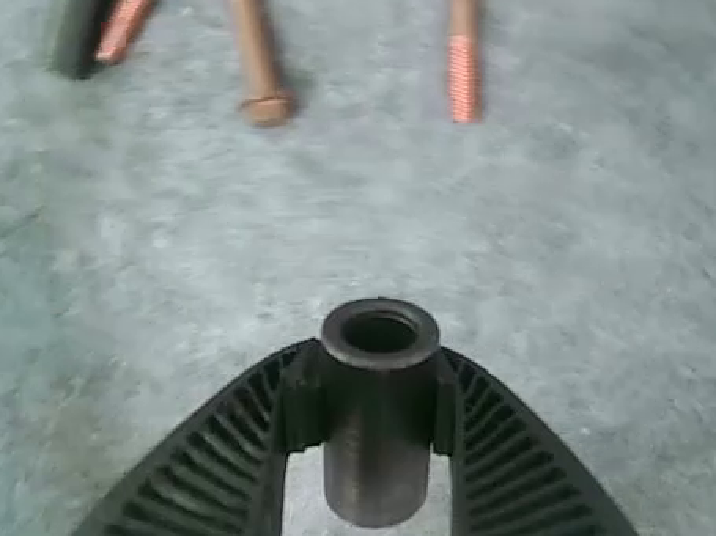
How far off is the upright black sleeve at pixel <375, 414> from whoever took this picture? About 11.6 cm.
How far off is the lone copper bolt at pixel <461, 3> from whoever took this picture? About 23.3 cm.
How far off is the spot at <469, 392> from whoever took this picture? About 11.6 cm.
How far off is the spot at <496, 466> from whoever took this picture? About 9.8 cm.
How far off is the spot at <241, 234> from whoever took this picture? About 27.0 cm.
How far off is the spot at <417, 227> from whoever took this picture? About 25.6 cm.
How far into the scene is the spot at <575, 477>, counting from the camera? About 9.2 cm.
